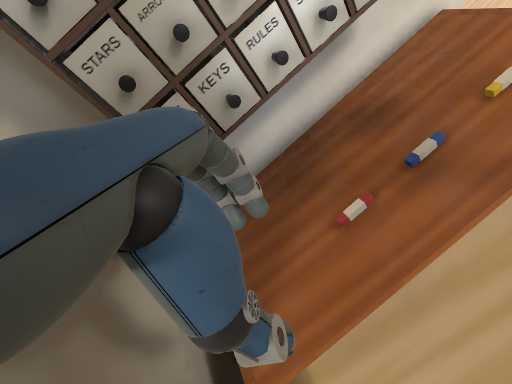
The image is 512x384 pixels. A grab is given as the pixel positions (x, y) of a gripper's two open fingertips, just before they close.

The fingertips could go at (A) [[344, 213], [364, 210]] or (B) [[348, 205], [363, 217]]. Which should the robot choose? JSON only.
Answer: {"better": "B", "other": "finger_hits_object"}

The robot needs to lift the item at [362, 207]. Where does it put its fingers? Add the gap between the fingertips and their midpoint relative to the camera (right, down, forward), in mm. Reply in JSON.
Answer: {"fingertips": [[336, 229], [375, 192]], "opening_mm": 90, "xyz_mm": [167, 32, 469]}

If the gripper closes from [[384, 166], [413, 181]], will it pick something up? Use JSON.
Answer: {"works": false, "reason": "misses"}

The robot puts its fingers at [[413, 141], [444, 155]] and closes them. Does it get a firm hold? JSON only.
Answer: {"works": true}

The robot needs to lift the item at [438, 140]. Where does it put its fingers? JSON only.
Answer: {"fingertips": [[416, 146], [435, 155]]}

